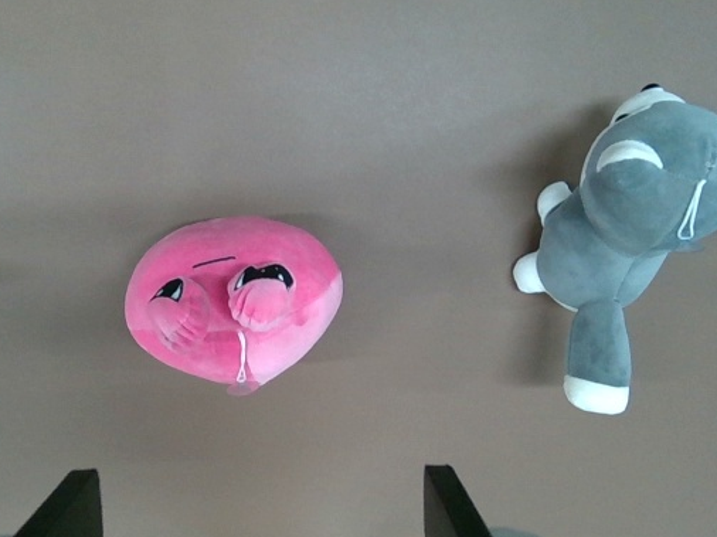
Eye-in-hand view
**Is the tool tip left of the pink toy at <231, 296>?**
No

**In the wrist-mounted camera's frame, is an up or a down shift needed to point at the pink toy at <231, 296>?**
up

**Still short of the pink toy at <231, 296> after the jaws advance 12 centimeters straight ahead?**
Yes

